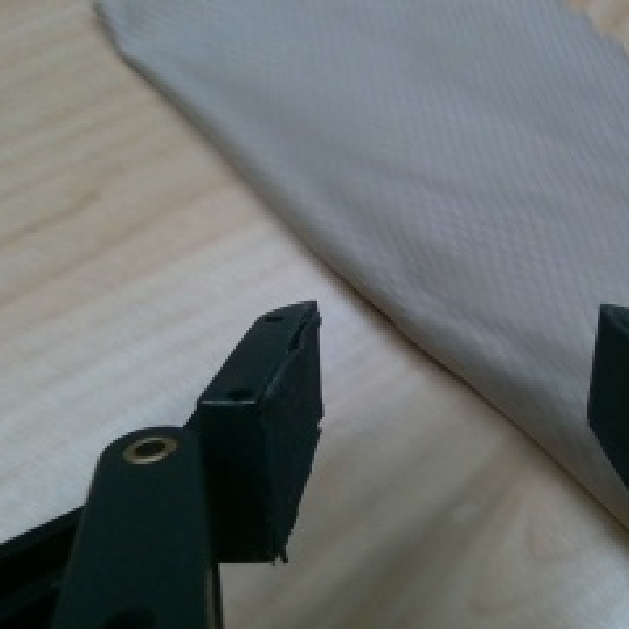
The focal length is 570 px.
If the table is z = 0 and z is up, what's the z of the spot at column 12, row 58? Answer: 0.000 metres
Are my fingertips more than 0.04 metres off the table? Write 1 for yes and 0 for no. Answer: 0
